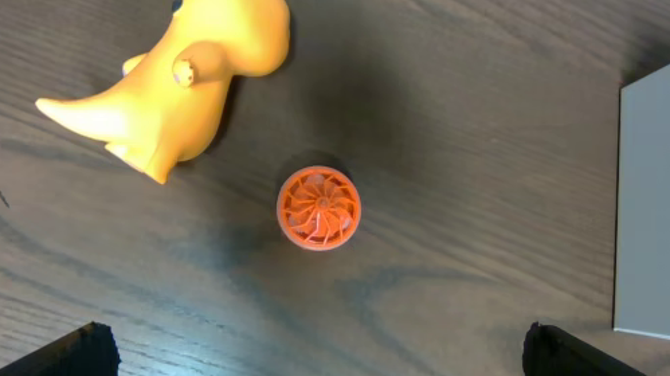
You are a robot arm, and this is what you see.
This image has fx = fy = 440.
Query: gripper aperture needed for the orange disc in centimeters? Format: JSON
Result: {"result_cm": 5.1}
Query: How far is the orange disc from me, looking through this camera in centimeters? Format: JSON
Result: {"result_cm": 26.1}
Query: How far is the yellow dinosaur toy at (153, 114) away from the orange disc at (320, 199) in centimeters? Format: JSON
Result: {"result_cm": 10.3}
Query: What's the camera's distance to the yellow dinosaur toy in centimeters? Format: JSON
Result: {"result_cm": 22.5}
